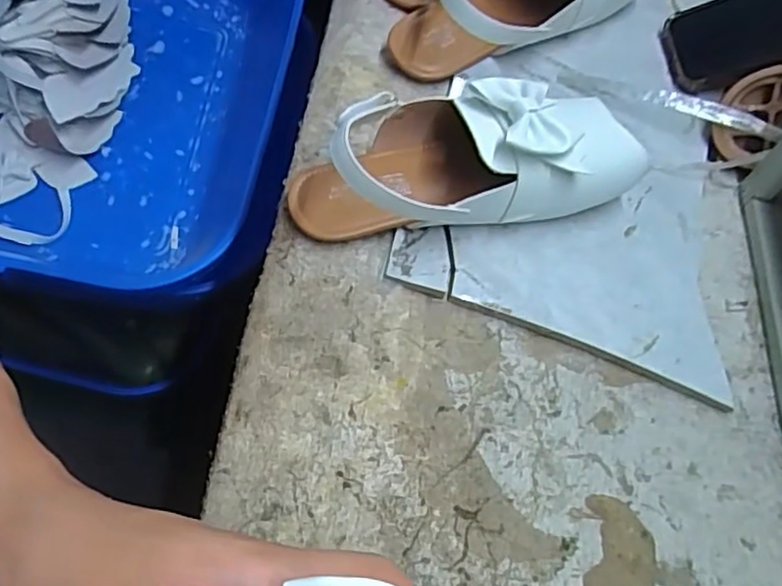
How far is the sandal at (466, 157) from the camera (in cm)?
39.1
